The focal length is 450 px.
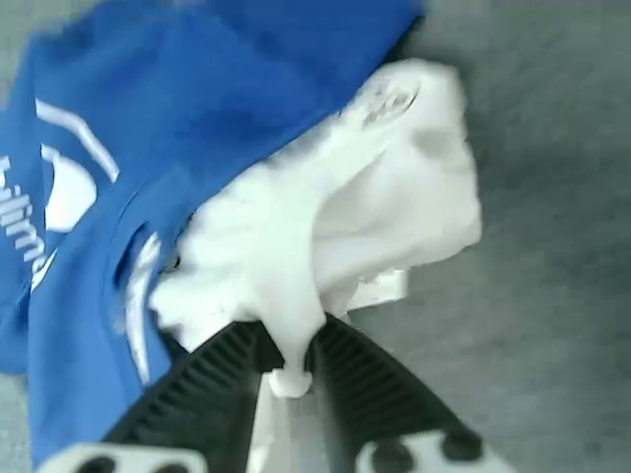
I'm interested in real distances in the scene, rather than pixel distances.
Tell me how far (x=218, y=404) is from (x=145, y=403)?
0.047 feet

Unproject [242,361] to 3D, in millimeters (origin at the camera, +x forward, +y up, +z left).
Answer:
(105, -30, 15)

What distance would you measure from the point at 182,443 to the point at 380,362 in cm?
4.6

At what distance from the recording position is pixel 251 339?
0.11 m

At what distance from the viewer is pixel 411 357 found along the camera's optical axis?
8.53 inches

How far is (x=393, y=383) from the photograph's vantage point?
9.7cm

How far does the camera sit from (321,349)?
11.3 centimetres

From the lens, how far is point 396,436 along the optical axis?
83mm

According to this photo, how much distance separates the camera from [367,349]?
4.31 inches

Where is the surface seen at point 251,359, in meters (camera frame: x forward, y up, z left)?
(0.107, -0.031, 0.013)

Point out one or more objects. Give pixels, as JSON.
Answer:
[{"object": "white shirt", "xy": [325, 237]}, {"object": "blue shirt", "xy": [148, 119]}]

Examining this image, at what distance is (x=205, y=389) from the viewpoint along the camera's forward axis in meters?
0.10

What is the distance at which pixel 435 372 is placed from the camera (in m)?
0.22
